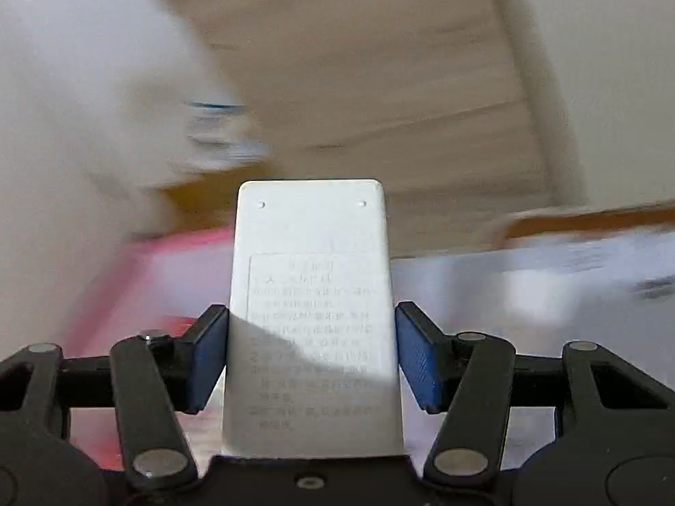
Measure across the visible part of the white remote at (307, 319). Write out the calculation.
Physical span ~ 4.3 cm
Endpoints: (229, 321), (393, 317)
Span in pixels = sqrt((393 - 229)**2 + (321 - 317)**2) = 164 px
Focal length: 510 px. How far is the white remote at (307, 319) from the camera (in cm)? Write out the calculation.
Distance = focal length * physical span / span in pixels = 510 * 4.3 / 164 = 13.4 cm
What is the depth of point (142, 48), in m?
1.295
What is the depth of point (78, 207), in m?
1.496
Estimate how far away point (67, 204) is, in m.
1.466
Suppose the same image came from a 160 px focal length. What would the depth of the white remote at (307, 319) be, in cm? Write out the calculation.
Distance = focal length * physical span / span in pixels = 160 * 4.3 / 164 = 4.2 cm
